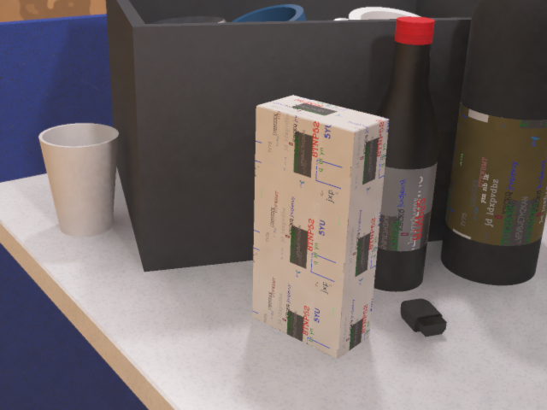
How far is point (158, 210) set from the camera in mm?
662

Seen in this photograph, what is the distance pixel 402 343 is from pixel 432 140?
166 mm

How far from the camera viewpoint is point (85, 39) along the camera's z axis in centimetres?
110.7

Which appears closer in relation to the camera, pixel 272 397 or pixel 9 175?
pixel 272 397

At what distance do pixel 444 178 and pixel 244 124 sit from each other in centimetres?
21.3

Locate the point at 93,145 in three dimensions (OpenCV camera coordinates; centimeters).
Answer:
(-16.8, -5.5, 70.1)

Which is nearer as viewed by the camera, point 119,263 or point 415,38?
point 415,38

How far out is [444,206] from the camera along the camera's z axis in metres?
0.744

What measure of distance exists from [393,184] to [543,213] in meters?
0.147

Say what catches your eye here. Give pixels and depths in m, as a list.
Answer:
- cup (81, 176): 0.711 m
- plug (422, 317): 0.597 m

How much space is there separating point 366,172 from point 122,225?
336 mm

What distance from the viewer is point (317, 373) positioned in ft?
1.797

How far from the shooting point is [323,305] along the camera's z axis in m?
0.557

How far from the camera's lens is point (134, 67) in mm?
607

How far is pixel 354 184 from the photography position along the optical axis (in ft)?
1.678

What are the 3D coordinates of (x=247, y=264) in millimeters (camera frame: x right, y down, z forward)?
(-24, 55, 701)

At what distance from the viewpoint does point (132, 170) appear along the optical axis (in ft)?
2.342

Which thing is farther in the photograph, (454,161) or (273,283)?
(454,161)
